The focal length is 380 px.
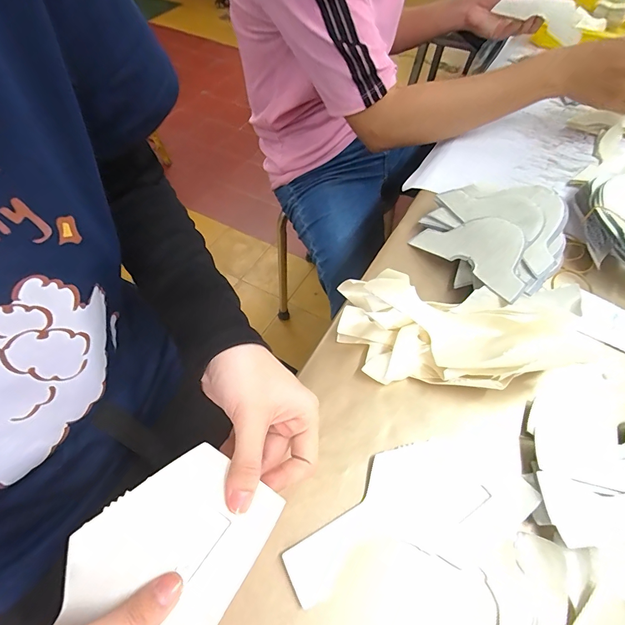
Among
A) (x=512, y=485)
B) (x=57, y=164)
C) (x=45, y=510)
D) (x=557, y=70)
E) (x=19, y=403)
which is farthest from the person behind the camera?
(x=557, y=70)

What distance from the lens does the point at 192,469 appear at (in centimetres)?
23.7

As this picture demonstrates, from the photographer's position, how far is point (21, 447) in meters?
0.261

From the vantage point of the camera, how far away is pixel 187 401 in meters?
0.382

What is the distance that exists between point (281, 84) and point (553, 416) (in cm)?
60.7

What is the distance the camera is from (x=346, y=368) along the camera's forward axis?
0.355m

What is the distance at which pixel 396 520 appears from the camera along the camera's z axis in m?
0.281

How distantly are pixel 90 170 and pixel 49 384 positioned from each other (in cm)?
14.3

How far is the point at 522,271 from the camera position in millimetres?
353

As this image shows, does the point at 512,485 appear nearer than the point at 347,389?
Yes

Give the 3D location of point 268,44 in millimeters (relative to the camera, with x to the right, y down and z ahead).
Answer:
(-66, -407, 572)

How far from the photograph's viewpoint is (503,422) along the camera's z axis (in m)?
0.319

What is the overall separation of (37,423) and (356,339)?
0.257m

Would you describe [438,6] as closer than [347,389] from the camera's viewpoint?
No

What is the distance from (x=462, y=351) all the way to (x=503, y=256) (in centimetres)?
11.0

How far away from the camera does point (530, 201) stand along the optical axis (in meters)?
0.381

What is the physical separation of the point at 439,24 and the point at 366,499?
79.2 centimetres

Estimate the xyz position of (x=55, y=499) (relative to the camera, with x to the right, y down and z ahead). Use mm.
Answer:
(-220, 160, 323)

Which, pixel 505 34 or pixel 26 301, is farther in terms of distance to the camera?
pixel 505 34

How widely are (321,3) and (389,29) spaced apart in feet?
0.734

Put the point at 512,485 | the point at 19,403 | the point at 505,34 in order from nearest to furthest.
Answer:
the point at 19,403, the point at 512,485, the point at 505,34

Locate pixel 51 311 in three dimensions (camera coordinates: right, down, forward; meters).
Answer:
(-0.160, -0.001, 0.231)

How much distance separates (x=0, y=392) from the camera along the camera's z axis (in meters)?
0.239
